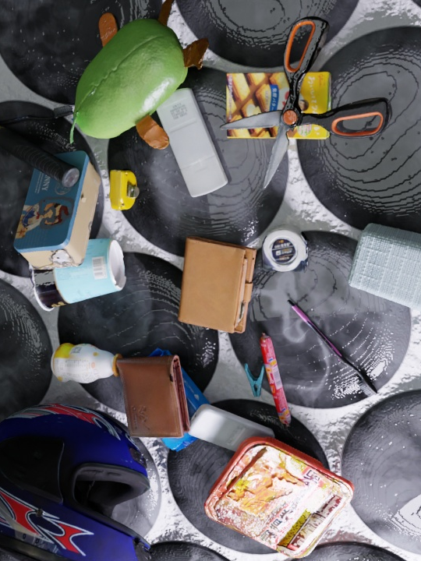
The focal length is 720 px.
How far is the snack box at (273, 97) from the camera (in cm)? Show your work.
Edges: (225, 105), (331, 105)
Actual size ≈ 14.2 cm
Size in the image = 331 - 225 = 106 px
Depth = focal length × actual size / size in the image = 720 × 14.2 / 106 = 96.5 cm
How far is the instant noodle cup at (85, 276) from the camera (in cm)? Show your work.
Edges: (34, 286), (124, 261)
Actual size ≈ 14.1 cm
Size in the image = √((124 - 34)² + (286 - 261)²) = 93 px
Depth = focal length × actual size / size in the image = 720 × 14.1 / 93 = 109.2 cm
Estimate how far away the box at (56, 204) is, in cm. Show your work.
Edges: (73, 151), (43, 269)
Actual size ≈ 17.5 cm
Size in the image = √((73 - 43)² + (269 - 151)²) = 122 px
Depth = focal length × actual size / size in the image = 720 × 17.5 / 122 = 103.3 cm
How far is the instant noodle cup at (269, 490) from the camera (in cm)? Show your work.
Edges: (224, 469), (331, 523)
Actual size ≈ 18.0 cm
Size in the image = √((331 - 224)² + (523 - 469)²) = 120 px
Depth = focal length × actual size / size in the image = 720 × 18.0 / 120 = 108.0 cm
